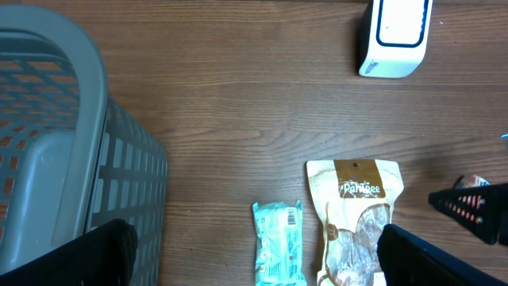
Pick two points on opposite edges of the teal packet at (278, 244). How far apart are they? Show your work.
Physical size: about 6.8 cm
Edge pixels: (256, 245), (302, 243)
Size in the image = sqrt((302 - 256)^2 + (245 - 243)^2) = 46 px
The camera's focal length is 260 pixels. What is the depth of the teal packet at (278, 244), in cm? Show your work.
Depth = focal length * physical size / size in the image = 260 * 6.8 / 46 = 38.4 cm
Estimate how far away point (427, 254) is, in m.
0.07
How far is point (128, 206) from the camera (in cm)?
24.8
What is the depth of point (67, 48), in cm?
13.6
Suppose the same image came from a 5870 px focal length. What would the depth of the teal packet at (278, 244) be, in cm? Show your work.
Depth = focal length * physical size / size in the image = 5870 * 6.8 / 46 = 867.7 cm
